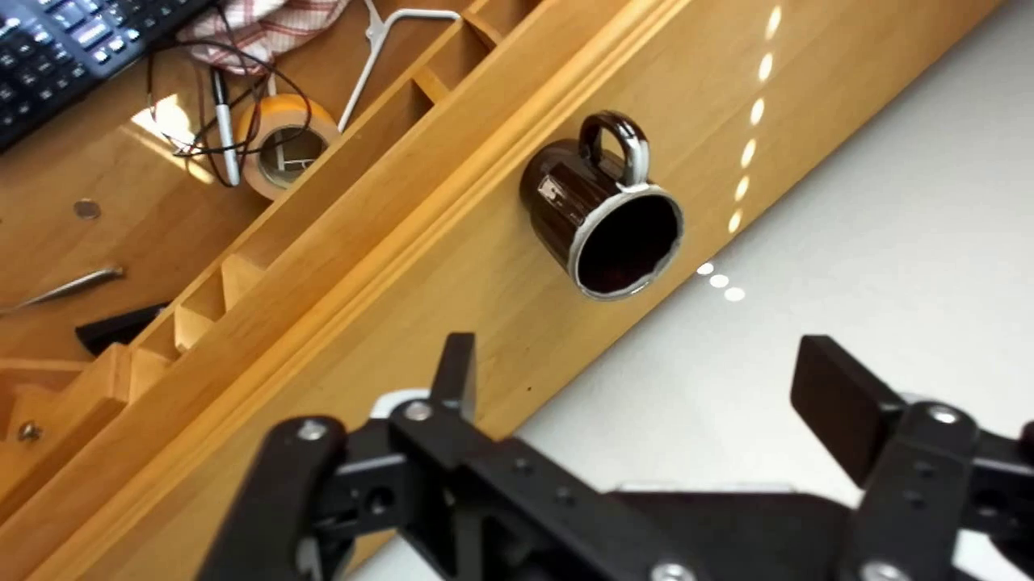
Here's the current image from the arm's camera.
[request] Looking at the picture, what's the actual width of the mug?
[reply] 2.8 inches
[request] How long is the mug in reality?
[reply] 4.1 inches
